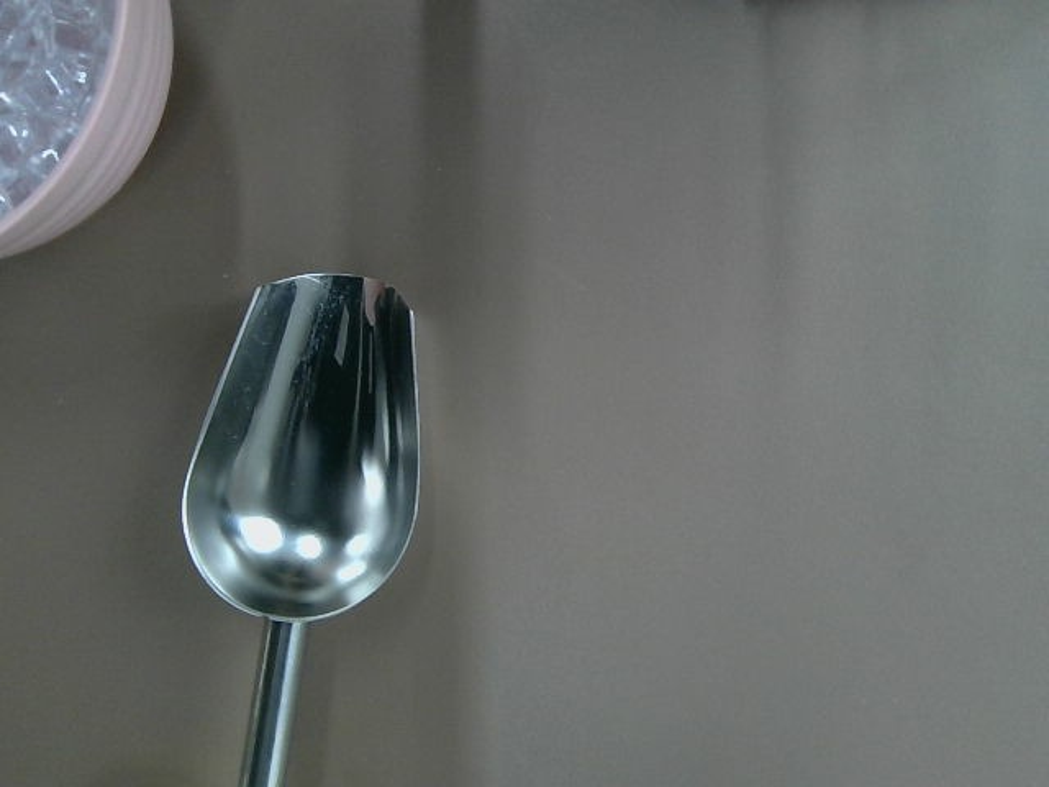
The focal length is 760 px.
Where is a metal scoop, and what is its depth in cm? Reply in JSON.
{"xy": [300, 499], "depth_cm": 32.2}
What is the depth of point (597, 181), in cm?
34.1
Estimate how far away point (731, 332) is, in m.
0.343
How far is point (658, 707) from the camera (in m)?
0.356
